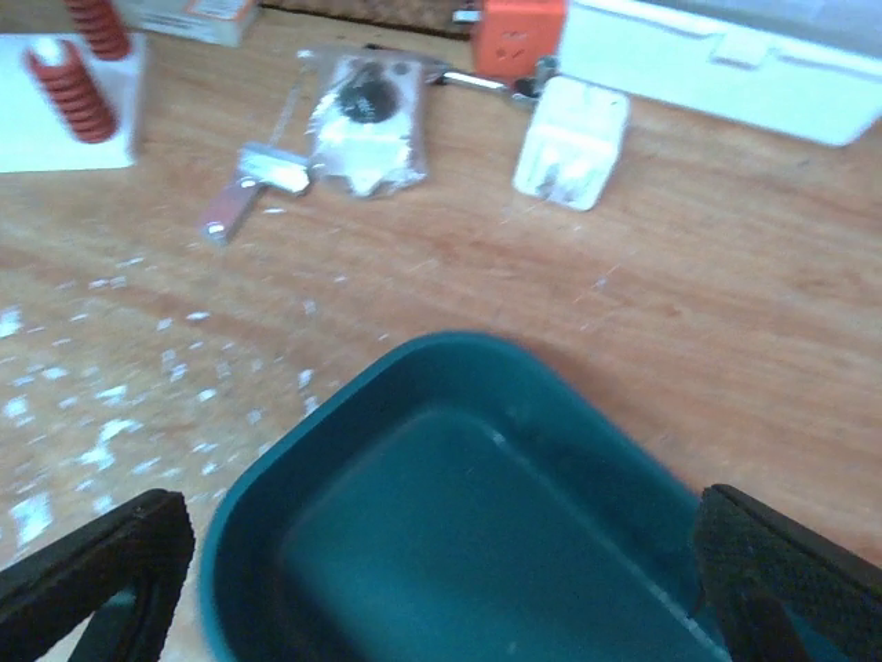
From the camera's perspective on the wrist, up or down to point at the teal tray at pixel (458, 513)?
down
From the camera's perspective on the wrist, up or down to point at the spring at pixel (57, 65)?
up
From the camera's perspective on the wrist, up or down to point at the white plug?
up
is the white plug on the gripper's right side
Return a boolean.
true
Could you work out how far sideways the hand must move to line up with the teal tray?
0.7 cm right
In which direction and by how much should the end effector translate sideways to align with the spring at pixel (57, 65)?
21.7 cm left
